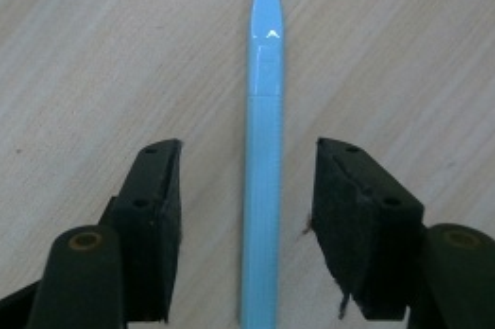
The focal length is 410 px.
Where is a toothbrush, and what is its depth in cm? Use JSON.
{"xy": [267, 70], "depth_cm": 14.0}
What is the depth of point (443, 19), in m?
0.150
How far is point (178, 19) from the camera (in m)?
0.145
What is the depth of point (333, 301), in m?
0.150
